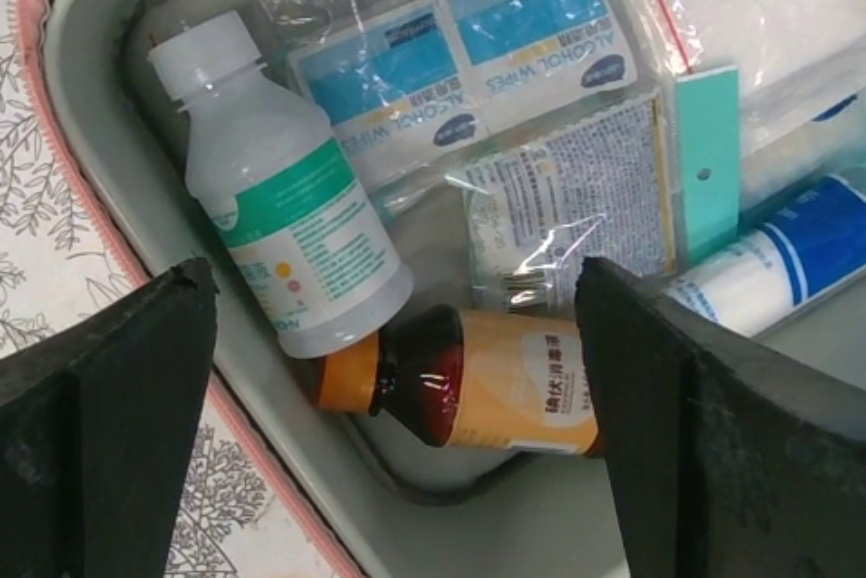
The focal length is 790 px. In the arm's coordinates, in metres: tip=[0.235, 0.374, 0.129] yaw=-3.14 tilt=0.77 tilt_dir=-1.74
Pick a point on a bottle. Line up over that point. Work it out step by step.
Bottle: at (276, 189)
Going straight down, the gripper lands at: (354, 211)
Offset right in the image ≈ -0.021 m
Offset up in the image ≈ 0.008 m
Image right, in the arm's axes = (cos(yaw), sin(yaw)) = (cos(-3.14), sin(-3.14)) = (-1.000, -0.002)
Image up, in the arm's axes = (-sin(yaw), cos(yaw)) = (0.002, -1.000)
Move = offset right × image right + offset up × image up = -0.021 × (-1.000, -0.002) + 0.008 × (0.002, -1.000) = (0.021, -0.008) m
Goal = tip + move = (0.235, 0.374) + (0.021, -0.008) = (0.256, 0.366) m
Distance to move = √(0.021² + (-0.008)²) = 0.022 m
Lined up before the move (within 0.02 m)? 0.022 ≥ 0.02, so no
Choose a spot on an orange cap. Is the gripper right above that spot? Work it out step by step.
Orange cap: at (345, 388)
Going straight down, the gripper lands at: (354, 211)
Offset right in the image ≈ -0.002 m
Offset up in the image ≈ -0.055 m
Image right, in the arm's axes = (cos(yaw), sin(yaw)) = (cos(-3.14), sin(-3.14)) = (-1.000, -0.002)
Image up, in the arm's axes = (-sin(yaw), cos(yaw)) = (0.002, -1.000)
Move = offset right × image right + offset up × image up = -0.002 × (-1.000, -0.002) + (-0.055) × (0.002, -1.000) = (0.002, 0.055) m
Goal = tip + move = (0.235, 0.374) + (0.002, 0.055) = (0.237, 0.429) m
Distance to move = √(0.002² + 0.055²) = 0.055 m
Lined up (within 0.02 m)? 0.055 ≥ 0.02, so no
